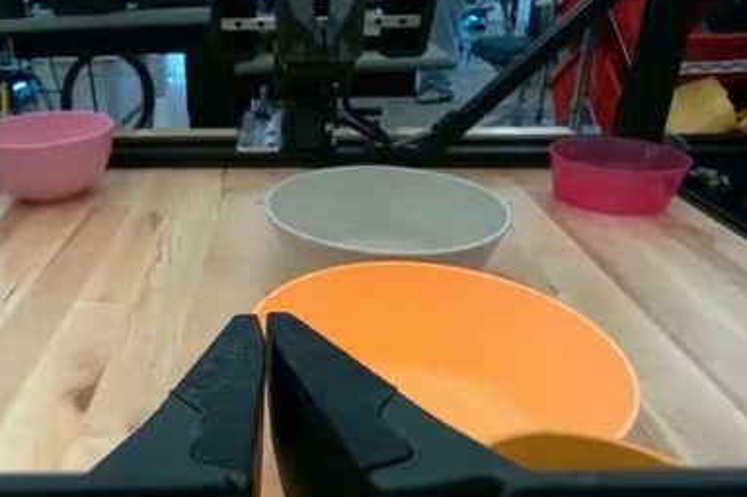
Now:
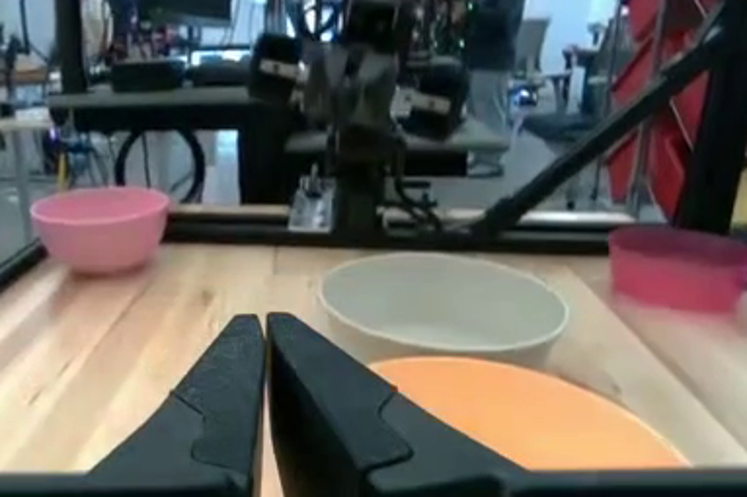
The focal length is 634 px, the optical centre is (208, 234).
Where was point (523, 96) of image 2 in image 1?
[472, 21]
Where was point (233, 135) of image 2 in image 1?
[180, 58]
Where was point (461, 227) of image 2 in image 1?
[408, 142]
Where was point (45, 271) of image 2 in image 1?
out of view
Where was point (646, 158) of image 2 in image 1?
[588, 79]
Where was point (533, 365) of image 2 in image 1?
[474, 265]
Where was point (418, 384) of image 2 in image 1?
[363, 288]
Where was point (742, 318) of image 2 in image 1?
[670, 219]
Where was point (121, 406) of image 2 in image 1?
[70, 326]
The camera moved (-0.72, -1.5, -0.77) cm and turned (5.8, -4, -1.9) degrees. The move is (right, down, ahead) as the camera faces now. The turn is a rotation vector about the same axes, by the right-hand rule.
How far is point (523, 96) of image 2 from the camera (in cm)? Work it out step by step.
Same point in image 1: (472, 21)
Lens distortion: small
Corrected for the turn = (472, 21) rotated by (-5.8, 4, 1.9) degrees = (523, 94)
Parallax in y = 94 - 96 = -2 px, too small to triangulate
Depth by eye ≈ 396.9 cm
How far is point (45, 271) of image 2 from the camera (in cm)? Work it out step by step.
Same point in image 1: out of view, so can't triangulate
Depth by eye ≈ 70.9 cm
